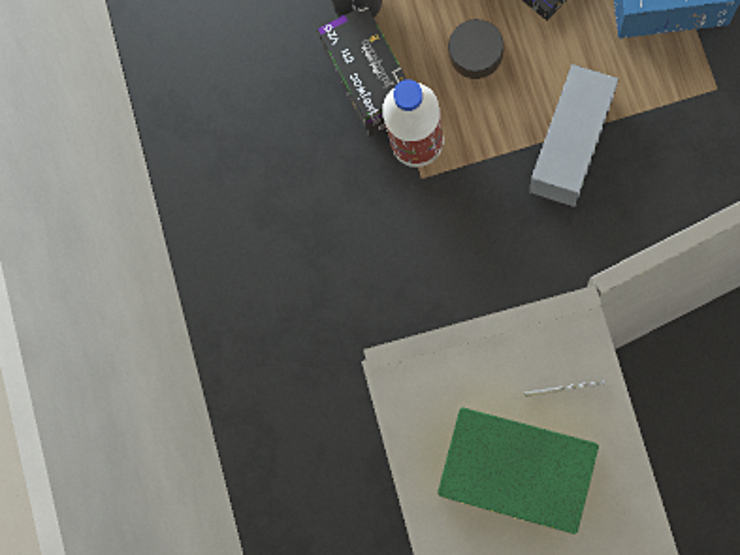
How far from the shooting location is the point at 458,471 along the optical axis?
0.876 m

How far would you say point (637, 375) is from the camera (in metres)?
1.470

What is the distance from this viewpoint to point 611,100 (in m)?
1.461

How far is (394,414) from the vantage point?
3.011 feet

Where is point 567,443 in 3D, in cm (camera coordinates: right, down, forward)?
(13.1, 11.0, 87.3)

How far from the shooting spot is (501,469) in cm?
87.4

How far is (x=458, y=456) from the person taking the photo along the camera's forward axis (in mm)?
878

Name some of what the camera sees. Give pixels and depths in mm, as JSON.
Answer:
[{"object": "box", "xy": [362, 64], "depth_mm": 1486}]

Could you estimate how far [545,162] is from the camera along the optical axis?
4.771ft

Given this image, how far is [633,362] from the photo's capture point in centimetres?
147.3
